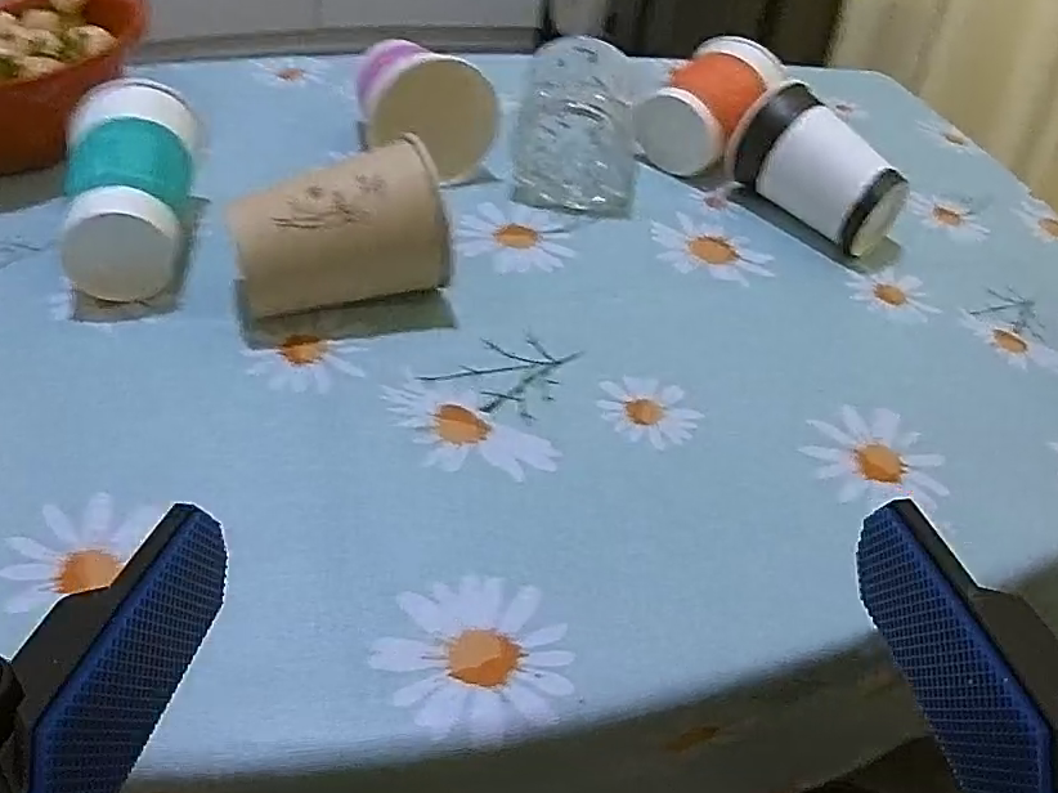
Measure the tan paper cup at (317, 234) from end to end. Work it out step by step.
Real span ≈ 8.8 cm
Opposite edges: (235, 253), (443, 207)
Span in the image = √((443 − 235)² + (253 − 207)²) = 213 px
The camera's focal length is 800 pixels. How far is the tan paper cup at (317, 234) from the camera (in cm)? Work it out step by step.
Depth = focal length × real span / span in the image = 800 × 8.8 / 213 = 33.1 cm
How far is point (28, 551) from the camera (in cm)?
22.3
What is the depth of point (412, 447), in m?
0.29
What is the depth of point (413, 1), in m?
1.67
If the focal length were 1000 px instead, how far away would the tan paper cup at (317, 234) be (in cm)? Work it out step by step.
Depth = focal length × real span / span in the image = 1000 × 8.8 / 213 = 41.3 cm
